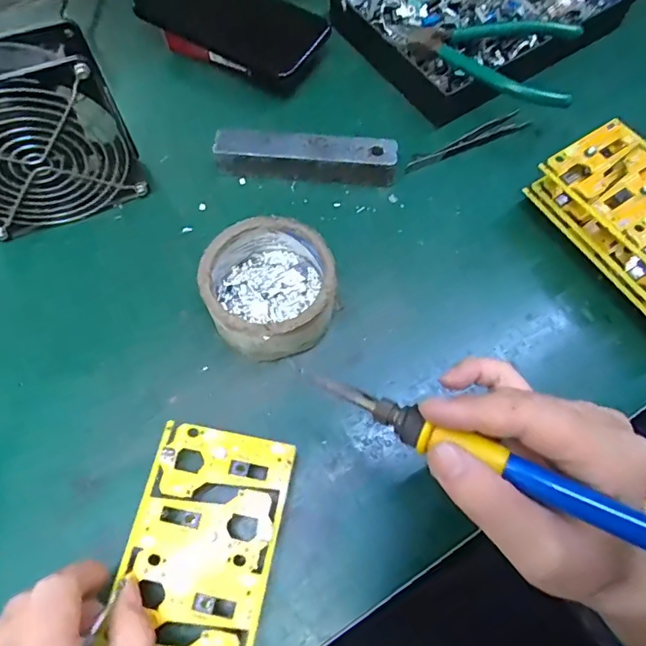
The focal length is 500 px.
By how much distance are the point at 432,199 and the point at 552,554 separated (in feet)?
0.866

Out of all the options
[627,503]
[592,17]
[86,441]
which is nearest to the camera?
[627,503]

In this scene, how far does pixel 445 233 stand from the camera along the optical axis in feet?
1.232

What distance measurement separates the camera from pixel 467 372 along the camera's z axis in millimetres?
268

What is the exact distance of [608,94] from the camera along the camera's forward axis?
54.7cm

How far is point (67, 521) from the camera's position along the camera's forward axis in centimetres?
29.7

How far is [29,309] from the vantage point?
0.353 meters

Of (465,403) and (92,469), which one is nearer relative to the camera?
(465,403)

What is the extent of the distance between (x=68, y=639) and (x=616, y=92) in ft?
2.170

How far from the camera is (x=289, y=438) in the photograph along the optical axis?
12.39 inches

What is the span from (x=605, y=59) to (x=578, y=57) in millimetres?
31

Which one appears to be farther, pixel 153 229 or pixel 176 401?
pixel 153 229

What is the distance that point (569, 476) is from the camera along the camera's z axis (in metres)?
0.212

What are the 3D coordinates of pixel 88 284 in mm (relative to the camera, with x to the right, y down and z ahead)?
(-169, -28, 357)

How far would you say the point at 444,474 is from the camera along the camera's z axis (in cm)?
21.6

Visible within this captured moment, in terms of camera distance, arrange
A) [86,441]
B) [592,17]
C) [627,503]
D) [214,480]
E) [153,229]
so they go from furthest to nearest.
[592,17] → [153,229] → [86,441] → [214,480] → [627,503]

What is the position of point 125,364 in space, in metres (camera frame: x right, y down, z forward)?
(-0.134, 0.028, 0.335)

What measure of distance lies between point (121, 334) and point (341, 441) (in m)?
0.168

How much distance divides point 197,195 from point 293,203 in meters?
0.076

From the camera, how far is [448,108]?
16.24 inches

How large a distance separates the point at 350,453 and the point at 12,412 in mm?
223

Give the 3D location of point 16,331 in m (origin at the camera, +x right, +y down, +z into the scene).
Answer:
(-0.215, 0.006, 0.349)

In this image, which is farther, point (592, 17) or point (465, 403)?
point (592, 17)
